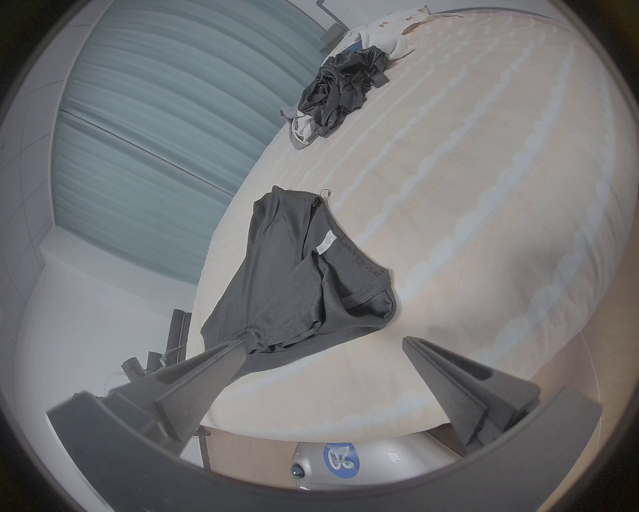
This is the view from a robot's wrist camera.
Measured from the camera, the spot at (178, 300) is 1942 mm away.
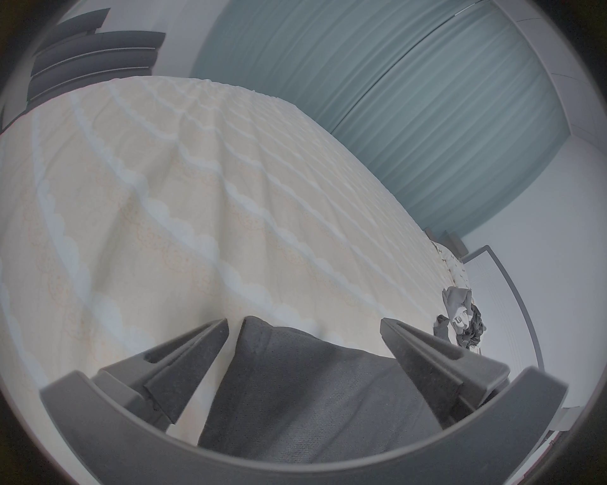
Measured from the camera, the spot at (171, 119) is 167 mm away.
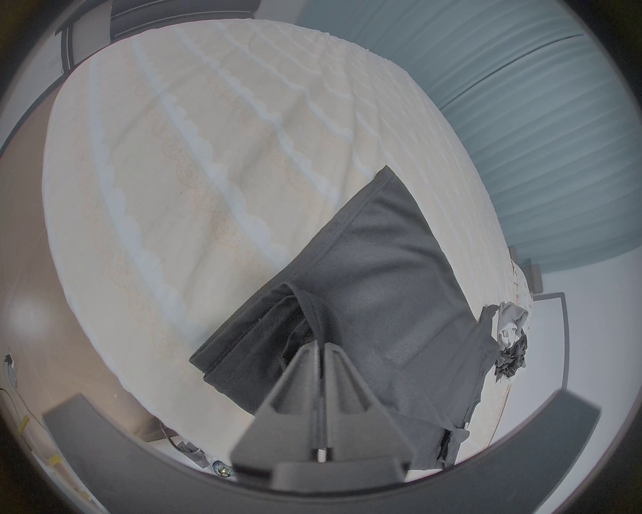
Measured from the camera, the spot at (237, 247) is 115 mm away.
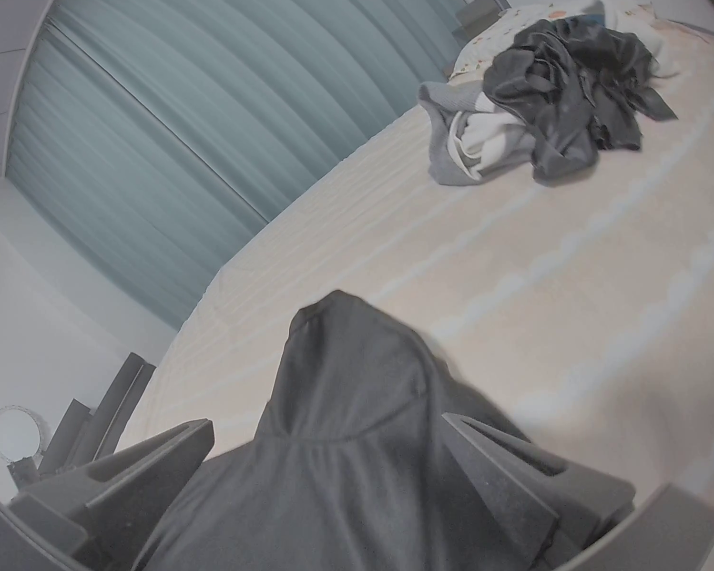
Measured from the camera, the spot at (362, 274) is 292 mm away.
